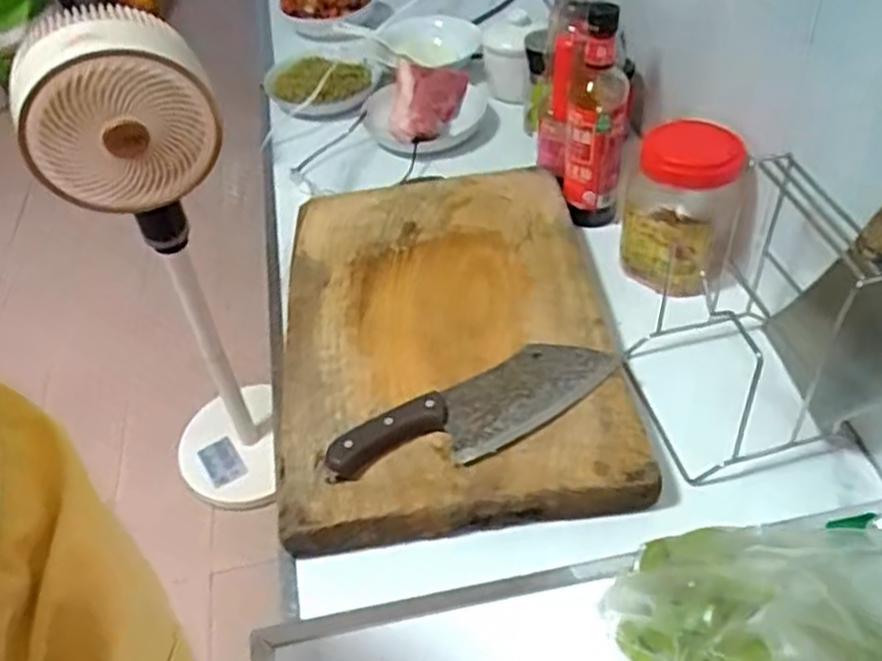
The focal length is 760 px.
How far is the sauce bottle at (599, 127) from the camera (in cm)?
82.1
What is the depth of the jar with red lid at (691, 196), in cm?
77.9
